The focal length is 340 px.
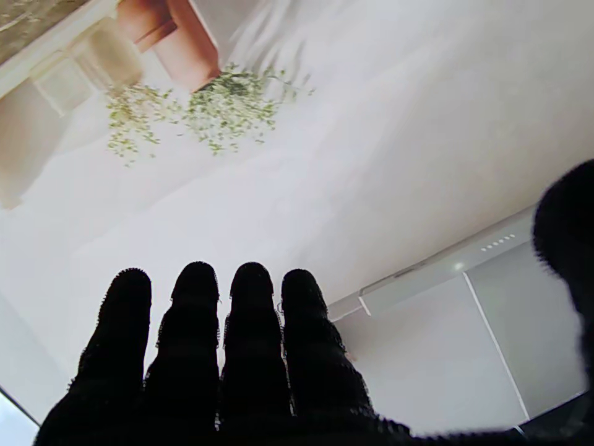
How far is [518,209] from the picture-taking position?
667 mm

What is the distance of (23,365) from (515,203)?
100.1cm

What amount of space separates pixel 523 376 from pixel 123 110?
93.7 cm

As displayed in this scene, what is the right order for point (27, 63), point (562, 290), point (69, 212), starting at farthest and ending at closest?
point (562, 290), point (69, 212), point (27, 63)

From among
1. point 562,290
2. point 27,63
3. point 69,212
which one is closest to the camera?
point 27,63

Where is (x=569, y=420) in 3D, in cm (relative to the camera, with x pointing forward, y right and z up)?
(76.9, 56.4, -41.2)

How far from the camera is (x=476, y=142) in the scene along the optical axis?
2.062 ft

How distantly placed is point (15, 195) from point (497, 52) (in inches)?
33.13

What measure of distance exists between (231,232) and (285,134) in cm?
19.9

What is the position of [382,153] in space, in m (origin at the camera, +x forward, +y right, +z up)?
(0.619, 0.148, 0.123)

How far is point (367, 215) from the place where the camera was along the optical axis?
2.130 feet

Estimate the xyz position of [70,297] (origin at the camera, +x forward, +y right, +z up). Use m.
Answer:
(0.593, -0.428, -0.142)

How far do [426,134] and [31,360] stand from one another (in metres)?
0.871

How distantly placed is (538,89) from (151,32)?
0.636m

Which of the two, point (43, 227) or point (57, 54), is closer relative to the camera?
point (57, 54)

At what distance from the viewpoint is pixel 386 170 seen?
0.629m

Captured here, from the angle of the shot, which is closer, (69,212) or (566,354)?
(69,212)

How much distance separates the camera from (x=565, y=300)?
2.372ft

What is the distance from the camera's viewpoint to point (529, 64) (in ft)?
1.969

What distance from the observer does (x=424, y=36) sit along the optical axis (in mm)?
571

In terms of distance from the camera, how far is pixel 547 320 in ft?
2.405

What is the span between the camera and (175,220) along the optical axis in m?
0.585

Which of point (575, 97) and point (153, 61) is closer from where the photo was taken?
point (153, 61)
